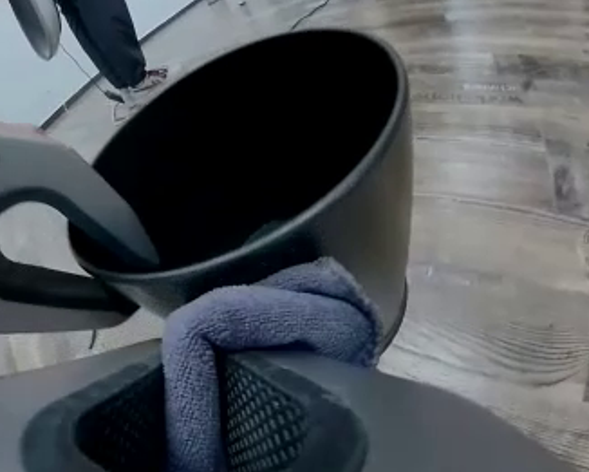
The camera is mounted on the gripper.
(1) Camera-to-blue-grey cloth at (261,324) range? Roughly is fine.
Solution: ~94 mm
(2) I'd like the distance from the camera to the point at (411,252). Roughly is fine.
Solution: ~333 mm
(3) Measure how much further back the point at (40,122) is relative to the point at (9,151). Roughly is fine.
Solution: ~1971 mm
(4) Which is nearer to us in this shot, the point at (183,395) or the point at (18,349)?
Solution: The point at (183,395)
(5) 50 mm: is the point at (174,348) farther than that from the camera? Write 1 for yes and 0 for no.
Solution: 1
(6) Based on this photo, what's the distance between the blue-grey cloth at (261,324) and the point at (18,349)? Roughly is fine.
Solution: ~698 mm
